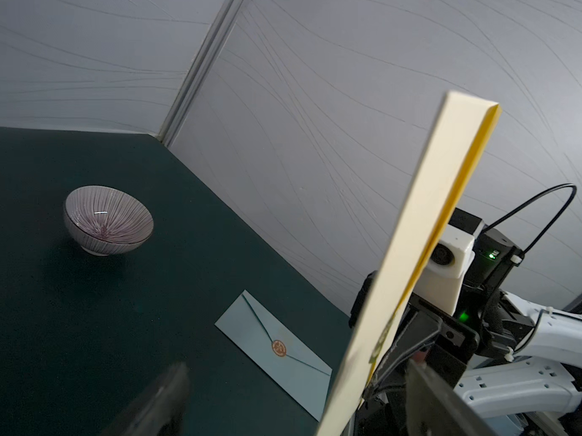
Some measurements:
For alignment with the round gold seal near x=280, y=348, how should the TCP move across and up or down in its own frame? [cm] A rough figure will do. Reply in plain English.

The in-plane displacement from the gripper axis to the round gold seal near x=280, y=348 amounts to 3 centimeters left and 33 centimeters down.

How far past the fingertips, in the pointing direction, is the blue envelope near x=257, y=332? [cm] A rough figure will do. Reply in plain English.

Looking down the gripper's axis, the fingertips are behind the blue envelope near x=257, y=332 by 29 centimeters.

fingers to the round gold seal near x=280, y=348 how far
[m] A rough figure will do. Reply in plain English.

The gap between the jaw tips and the round gold seal near x=280, y=348 is about 0.44 meters.

